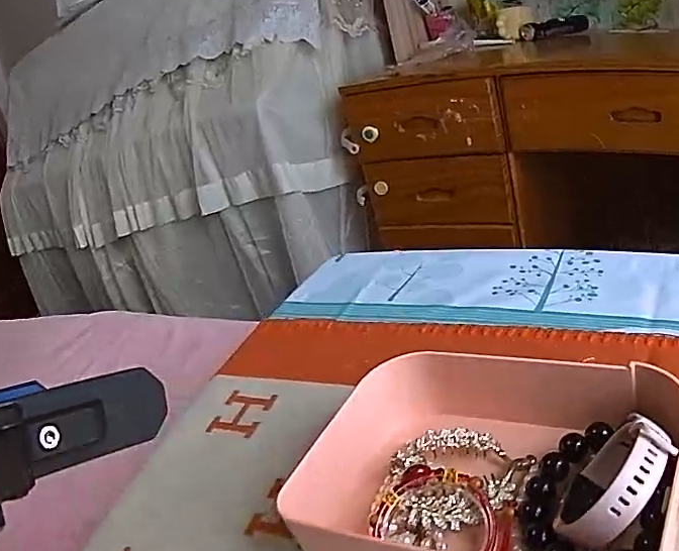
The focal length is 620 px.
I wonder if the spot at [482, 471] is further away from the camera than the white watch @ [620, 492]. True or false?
true
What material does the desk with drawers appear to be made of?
The desk appears to be made of wood.
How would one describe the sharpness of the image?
The image is somewhat soft, with fine details appearing smeared.
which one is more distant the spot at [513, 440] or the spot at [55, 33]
the spot at [55, 33]
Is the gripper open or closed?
It cannot be determined from the visible part.
